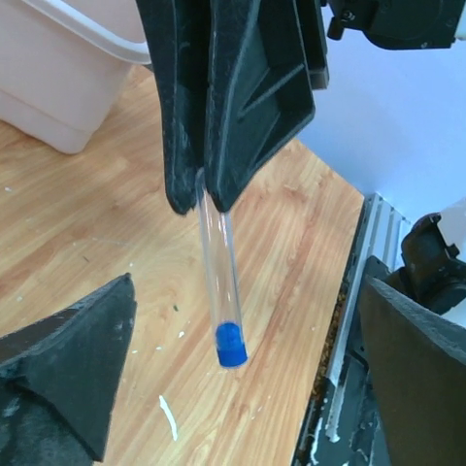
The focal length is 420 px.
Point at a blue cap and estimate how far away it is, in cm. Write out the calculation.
Position in the image: (231, 351)
Endpoints: (225, 322), (234, 367)
Size in the image = √((234 − 225)² + (367 − 322)²) = 46 px
Physical size ≈ 2.0 cm
Depth = focal length × physical size / size in the image = 420 × 2.0 / 46 = 18.3 cm
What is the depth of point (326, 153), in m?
0.791
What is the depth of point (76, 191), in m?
0.393
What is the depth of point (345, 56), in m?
0.692
